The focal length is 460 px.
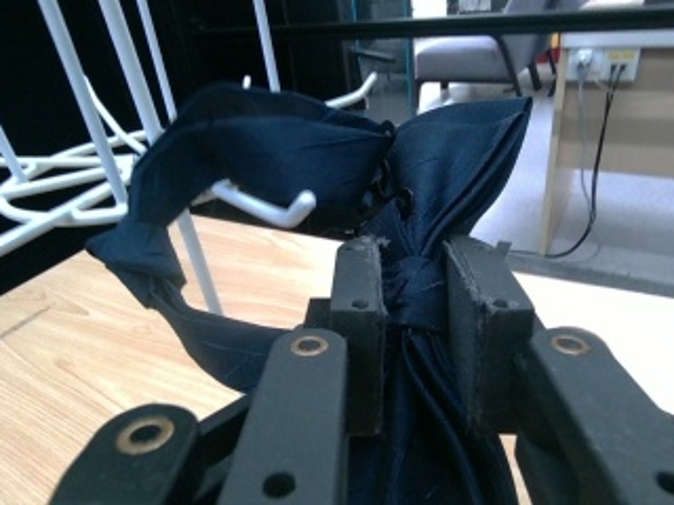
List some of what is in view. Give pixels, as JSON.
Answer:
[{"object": "dark navy bow tie", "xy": [352, 167]}]

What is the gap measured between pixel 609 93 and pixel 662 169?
270 millimetres

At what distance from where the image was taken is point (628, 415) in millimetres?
53

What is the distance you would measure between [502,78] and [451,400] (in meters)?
3.292

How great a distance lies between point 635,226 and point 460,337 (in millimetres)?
1893

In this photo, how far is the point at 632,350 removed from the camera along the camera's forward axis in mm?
315

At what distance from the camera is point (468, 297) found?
0.079 metres

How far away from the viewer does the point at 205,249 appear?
0.535m

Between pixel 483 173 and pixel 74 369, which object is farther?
pixel 74 369

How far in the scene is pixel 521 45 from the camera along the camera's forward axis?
2960mm

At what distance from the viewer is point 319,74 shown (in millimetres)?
1352

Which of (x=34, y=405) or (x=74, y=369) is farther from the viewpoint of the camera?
(x=74, y=369)

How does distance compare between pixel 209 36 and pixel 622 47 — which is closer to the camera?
pixel 622 47

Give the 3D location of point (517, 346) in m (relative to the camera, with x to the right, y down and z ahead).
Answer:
(0.030, 0.015, 0.073)

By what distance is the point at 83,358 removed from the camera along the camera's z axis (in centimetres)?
40.3

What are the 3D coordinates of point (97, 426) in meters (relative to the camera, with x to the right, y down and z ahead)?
(-0.167, 0.123, 0.337)

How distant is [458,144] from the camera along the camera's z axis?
0.354ft

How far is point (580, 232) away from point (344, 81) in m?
0.961
